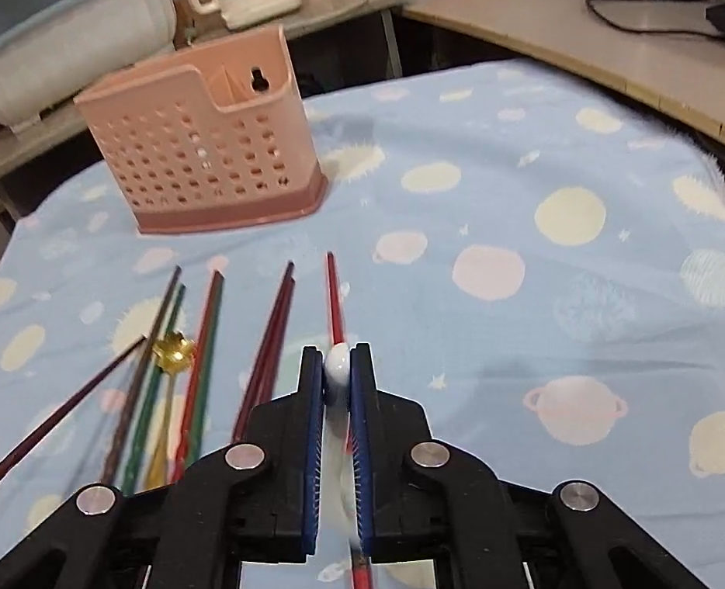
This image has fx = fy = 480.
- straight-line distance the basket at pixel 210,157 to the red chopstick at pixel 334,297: 15 cm
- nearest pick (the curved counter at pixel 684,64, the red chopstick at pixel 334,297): The red chopstick
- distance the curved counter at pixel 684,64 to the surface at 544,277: 35 cm
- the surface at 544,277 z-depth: 29 cm
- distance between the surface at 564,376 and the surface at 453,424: 6 cm
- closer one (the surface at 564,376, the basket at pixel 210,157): The surface at 564,376
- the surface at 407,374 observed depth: 26 cm
